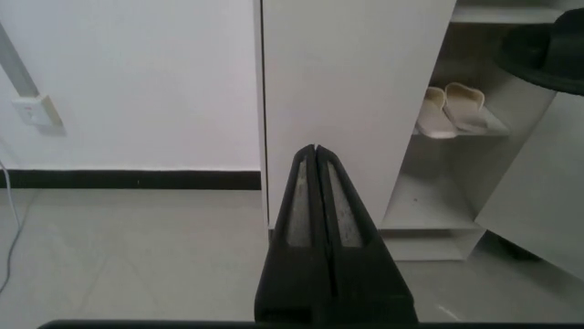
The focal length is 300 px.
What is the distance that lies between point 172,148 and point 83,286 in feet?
1.231

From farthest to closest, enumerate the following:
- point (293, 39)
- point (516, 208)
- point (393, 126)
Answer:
point (516, 208) > point (393, 126) > point (293, 39)

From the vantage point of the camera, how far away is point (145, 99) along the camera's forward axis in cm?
71.6

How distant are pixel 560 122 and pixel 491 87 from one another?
182 millimetres

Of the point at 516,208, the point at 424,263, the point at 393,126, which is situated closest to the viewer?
the point at 393,126

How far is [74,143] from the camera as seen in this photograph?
31.17 inches

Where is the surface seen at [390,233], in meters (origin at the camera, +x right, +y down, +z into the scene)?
(0.251, 0.166, 0.764)

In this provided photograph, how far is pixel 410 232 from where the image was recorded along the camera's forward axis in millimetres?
769

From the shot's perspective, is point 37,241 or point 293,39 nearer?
point 293,39

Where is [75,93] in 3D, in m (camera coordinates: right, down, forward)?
(-0.510, -0.175, 0.705)

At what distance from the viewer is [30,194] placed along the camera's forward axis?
87.6cm

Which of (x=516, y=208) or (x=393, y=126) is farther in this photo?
(x=516, y=208)

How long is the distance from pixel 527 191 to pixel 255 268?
1.879 ft

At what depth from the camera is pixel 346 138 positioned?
471 millimetres

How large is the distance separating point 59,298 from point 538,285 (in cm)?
108.3

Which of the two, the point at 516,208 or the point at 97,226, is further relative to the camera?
the point at 97,226

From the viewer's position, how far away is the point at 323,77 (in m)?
0.406

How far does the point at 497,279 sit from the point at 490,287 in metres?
0.035

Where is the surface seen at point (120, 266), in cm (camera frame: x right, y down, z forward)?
(-40.2, 23.2, 70.4)

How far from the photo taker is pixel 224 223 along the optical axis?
802 mm

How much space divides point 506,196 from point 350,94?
39.3 cm

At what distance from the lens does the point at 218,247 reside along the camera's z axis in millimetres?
748

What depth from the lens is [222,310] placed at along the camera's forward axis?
0.632 metres
